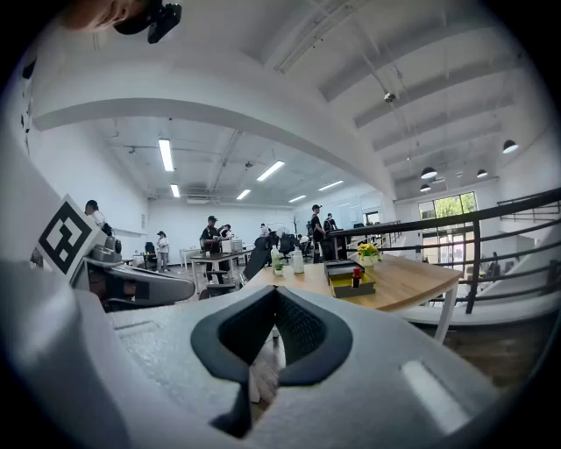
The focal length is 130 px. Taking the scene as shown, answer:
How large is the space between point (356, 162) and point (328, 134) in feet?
3.114

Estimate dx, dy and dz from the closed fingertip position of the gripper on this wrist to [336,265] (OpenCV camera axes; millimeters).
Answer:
(363, 218, 680)

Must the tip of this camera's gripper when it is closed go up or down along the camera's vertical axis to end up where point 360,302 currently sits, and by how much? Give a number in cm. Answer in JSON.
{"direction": "down", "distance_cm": 26.4}

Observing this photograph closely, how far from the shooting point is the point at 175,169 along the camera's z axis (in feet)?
11.530

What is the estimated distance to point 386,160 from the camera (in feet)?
13.514

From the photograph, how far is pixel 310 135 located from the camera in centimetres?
154.2

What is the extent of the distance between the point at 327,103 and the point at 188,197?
19.317 ft

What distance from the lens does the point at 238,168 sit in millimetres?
4398

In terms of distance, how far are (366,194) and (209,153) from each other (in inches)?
232.06

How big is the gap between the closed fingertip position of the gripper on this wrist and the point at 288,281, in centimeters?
76.9

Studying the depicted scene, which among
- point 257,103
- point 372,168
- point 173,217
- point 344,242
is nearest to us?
point 257,103

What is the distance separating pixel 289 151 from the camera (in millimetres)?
3749

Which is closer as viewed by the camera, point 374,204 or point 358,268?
point 358,268

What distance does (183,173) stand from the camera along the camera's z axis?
12.578 ft

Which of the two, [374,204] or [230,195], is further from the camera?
[230,195]

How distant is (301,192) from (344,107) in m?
4.157

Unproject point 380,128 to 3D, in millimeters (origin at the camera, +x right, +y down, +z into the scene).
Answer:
(2868, -2687, 2763)

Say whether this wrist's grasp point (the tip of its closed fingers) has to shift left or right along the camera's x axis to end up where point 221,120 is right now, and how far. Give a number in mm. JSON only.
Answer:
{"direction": "left", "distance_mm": 552}

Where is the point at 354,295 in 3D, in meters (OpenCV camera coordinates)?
(0.323, 0.314, 0.491)

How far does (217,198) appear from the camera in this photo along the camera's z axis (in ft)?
18.482

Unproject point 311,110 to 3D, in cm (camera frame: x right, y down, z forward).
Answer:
(49.5, -177.3, 169.1)

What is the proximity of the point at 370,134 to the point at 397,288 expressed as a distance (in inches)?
177.51

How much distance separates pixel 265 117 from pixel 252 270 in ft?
5.226

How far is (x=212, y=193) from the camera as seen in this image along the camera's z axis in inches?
215.72

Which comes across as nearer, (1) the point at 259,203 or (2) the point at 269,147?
(2) the point at 269,147

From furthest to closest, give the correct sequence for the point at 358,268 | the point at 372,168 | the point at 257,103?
1. the point at 372,168
2. the point at 257,103
3. the point at 358,268

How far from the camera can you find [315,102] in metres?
1.824
